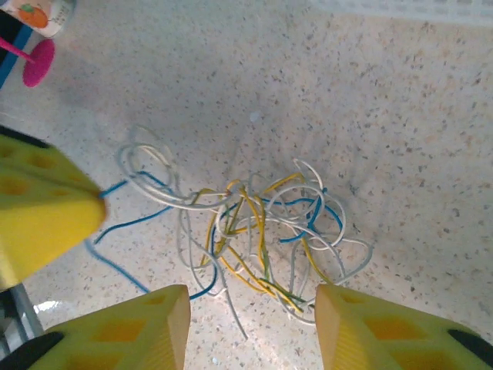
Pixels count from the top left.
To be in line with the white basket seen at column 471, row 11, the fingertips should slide 11.2 centimeters right.
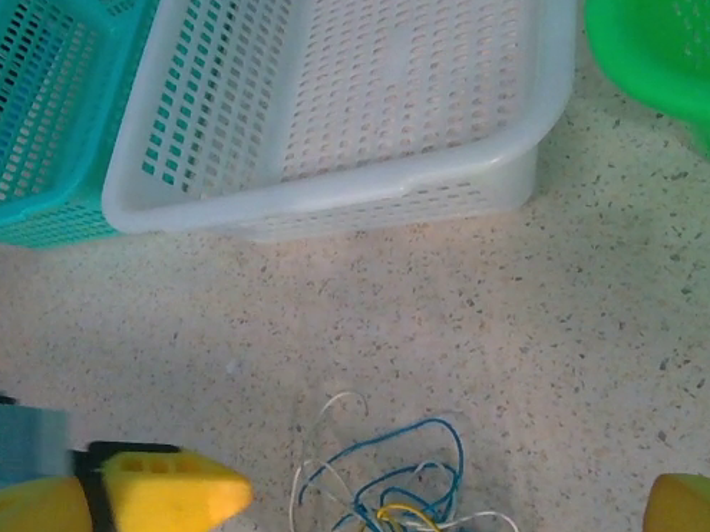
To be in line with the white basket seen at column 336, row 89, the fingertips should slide 1.8 centimeters left.
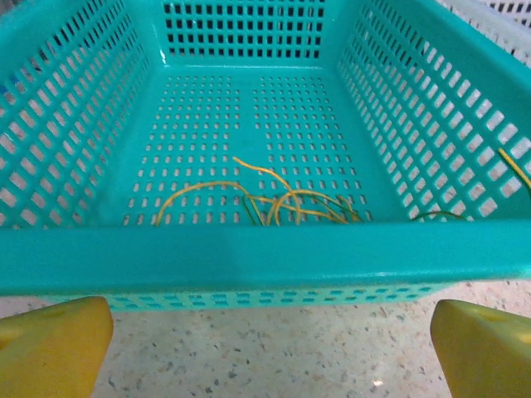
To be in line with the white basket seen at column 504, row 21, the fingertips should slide 14.4 centimeters right.
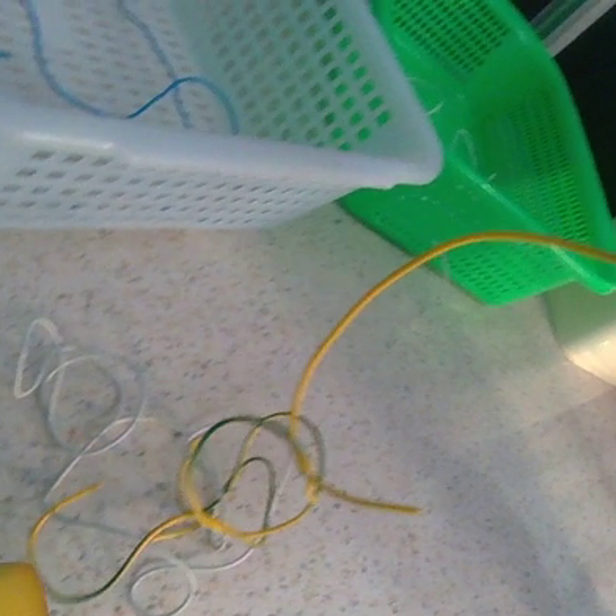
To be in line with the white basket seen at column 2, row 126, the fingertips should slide 9.0 centimeters left.
